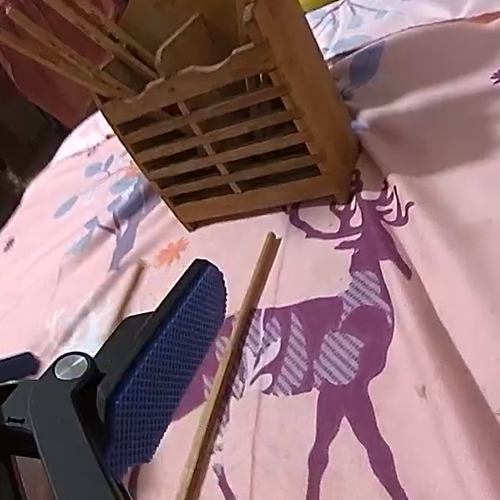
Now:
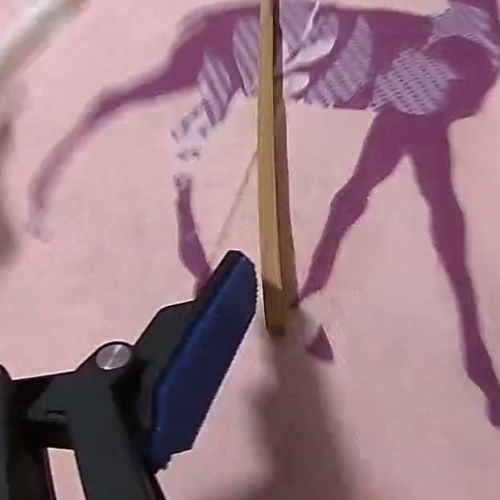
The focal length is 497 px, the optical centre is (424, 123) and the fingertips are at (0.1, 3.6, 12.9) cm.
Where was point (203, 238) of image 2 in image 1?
out of view
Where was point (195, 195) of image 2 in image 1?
[227, 476]
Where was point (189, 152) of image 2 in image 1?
[215, 449]
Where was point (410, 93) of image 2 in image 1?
[336, 369]
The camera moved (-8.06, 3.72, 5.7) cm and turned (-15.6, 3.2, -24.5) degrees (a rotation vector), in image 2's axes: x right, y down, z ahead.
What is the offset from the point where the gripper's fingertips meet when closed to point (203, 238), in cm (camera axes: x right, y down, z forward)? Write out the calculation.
Match in image 1: out of view, so can't triangulate
Estimated depth ≈ 13.7 cm
Right of the camera ≈ -6.7 cm
Down from the camera ≈ 3.5 cm
Offset = (right, down, depth) - fingertips = (-6.7, 3.5, 13.7) - (0.1, 3.6, 12.9) = (-6.8, -0.1, 0.8) cm
Would the fingertips close on that exact spot? no
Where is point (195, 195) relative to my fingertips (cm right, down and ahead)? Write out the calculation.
Match in image 1: (227, 476)
Lens distortion: too large to triangulate
Estimated depth ≈ 14.6 cm
Right of the camera ≈ -7.4 cm
Down from the camera ≈ 2.3 cm
Offset = (right, down, depth) - fingertips = (-7.4, 2.3, 14.6) - (0.1, 3.6, 12.9) = (-7.5, -1.3, 1.7) cm
Would the fingertips close on that exact spot? no
